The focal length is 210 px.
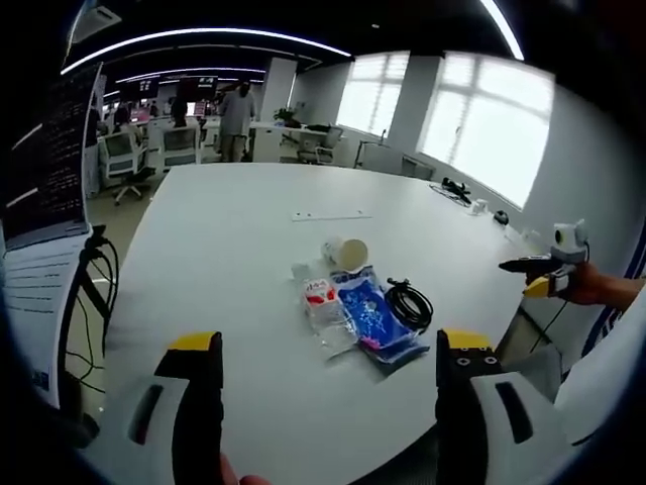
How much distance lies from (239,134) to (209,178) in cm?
209.9

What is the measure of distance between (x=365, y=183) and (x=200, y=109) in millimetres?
2949

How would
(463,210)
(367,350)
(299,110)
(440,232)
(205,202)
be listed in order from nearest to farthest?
(367,350), (205,202), (440,232), (463,210), (299,110)

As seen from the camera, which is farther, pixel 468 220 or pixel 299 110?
pixel 299 110

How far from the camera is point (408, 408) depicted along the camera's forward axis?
0.221 metres

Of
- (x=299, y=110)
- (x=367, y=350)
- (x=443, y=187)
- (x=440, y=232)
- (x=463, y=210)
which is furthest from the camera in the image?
(x=299, y=110)

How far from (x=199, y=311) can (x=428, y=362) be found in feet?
1.287

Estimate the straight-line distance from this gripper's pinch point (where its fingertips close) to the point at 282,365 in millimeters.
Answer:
191

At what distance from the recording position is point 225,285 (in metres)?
0.347

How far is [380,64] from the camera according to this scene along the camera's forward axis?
3.033 meters

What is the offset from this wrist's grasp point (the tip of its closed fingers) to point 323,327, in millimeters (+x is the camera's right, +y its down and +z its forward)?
(-7, 88, 194)

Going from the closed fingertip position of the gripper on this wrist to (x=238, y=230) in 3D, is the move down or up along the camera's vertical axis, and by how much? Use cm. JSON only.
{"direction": "up", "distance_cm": 7.3}

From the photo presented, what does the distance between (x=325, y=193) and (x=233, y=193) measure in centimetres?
34.6

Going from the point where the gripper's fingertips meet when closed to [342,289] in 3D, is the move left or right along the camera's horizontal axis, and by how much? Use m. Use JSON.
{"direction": "right", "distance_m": 0.026}

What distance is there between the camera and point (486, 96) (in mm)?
1633

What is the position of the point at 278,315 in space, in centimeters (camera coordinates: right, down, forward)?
(-8.3, 12.3, 32.5)

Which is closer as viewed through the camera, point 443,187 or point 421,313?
point 421,313

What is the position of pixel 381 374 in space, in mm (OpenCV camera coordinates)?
(78, 202, 269)

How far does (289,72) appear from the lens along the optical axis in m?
4.522

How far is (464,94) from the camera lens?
187.9cm

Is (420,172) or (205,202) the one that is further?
(420,172)

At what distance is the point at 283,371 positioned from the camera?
9.74 inches

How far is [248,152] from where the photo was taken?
295.8 centimetres

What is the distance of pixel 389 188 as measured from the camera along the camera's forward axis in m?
1.118

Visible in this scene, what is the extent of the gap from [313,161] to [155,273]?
3.051m

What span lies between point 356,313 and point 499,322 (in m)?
0.415

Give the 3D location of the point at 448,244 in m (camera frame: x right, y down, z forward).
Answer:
(0.445, 0.015, 0.708)
